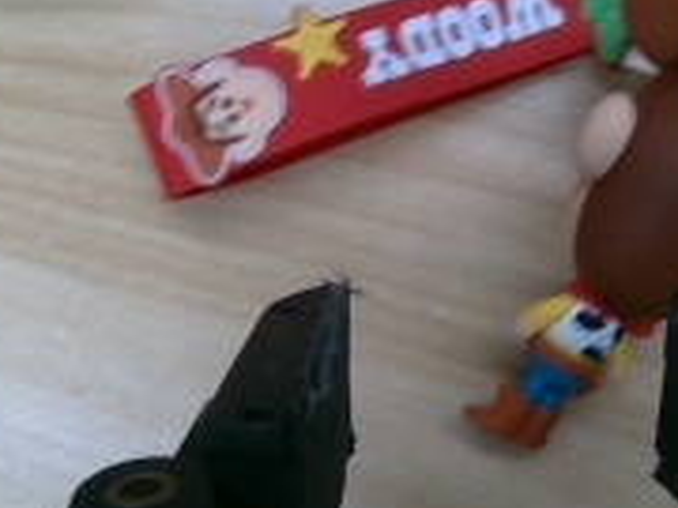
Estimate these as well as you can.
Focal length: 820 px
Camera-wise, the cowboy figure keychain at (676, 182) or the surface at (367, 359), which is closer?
The cowboy figure keychain at (676, 182)
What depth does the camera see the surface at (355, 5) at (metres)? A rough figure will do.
0.14 m
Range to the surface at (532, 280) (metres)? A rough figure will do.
0.13 m
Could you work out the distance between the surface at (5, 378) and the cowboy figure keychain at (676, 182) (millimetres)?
109 mm
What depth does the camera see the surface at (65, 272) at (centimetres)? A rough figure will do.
14 cm
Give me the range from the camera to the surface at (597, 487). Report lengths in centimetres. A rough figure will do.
13 cm
